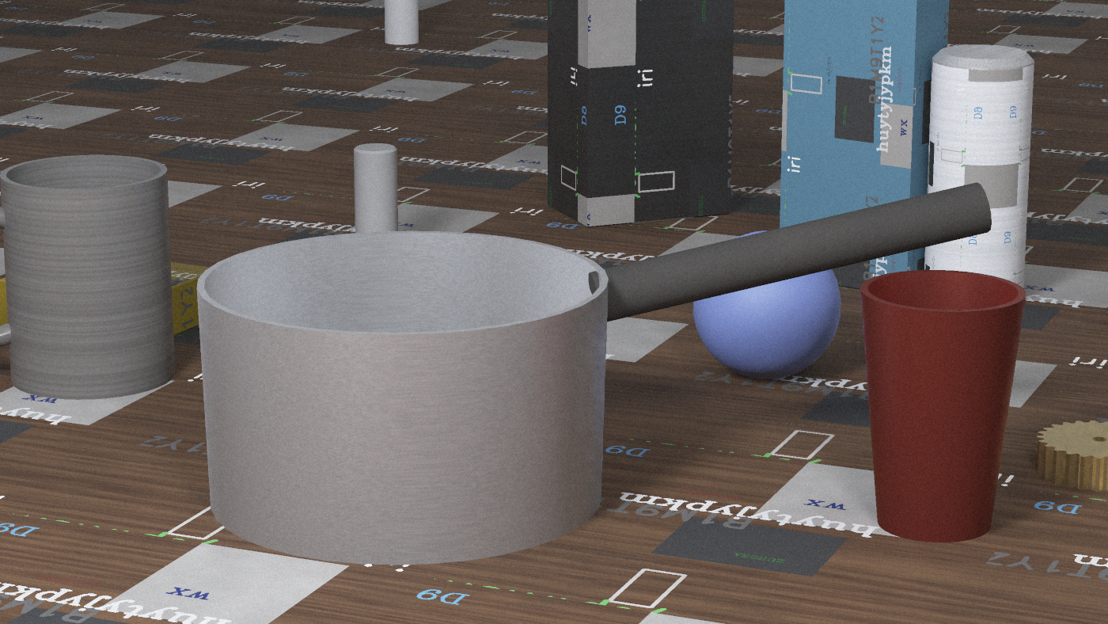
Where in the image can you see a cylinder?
(375,188)

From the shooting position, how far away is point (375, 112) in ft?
6.451

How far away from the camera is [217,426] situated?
43.46 inches

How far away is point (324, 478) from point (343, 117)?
90.8 cm

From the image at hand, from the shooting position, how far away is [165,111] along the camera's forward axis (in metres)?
1.972

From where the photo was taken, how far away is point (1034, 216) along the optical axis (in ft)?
5.416

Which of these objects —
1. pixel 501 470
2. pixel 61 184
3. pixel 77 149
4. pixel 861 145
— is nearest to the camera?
pixel 501 470

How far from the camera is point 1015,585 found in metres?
1.051

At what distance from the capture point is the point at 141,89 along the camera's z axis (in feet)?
6.746

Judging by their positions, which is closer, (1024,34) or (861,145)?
(861,145)

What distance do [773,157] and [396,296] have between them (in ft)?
2.134

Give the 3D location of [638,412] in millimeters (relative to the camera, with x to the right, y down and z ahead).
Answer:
(39, 47, 1266)

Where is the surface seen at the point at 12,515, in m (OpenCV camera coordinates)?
(-0.225, 0.084, 1.129)

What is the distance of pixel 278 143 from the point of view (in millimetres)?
1860

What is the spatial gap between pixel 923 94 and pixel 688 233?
21.2 centimetres

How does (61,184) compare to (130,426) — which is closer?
(130,426)

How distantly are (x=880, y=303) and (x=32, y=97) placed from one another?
1.093 metres

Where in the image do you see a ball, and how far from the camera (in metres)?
(771, 325), 1.280 metres

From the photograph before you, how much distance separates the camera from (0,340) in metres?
1.300
